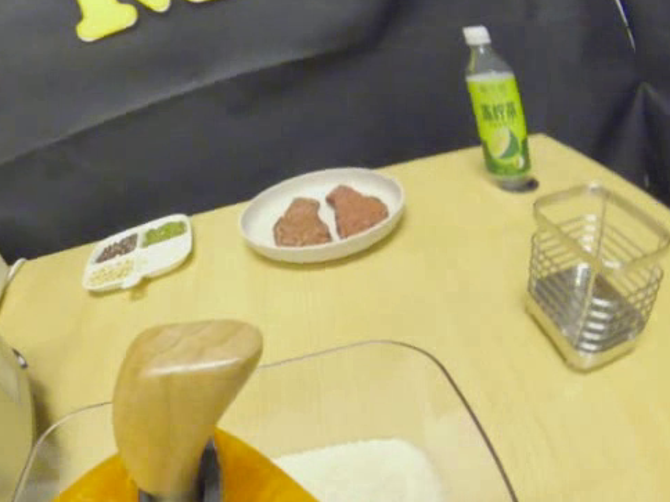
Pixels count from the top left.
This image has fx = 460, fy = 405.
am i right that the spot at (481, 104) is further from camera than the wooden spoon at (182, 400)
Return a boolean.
true
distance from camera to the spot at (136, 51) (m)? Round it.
0.65 meters
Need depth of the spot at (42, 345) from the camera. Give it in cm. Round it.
42 centimeters
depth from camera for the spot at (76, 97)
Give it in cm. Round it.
64 centimeters
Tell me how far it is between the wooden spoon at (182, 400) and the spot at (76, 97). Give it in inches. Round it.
30 inches
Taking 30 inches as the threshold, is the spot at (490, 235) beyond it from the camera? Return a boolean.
false
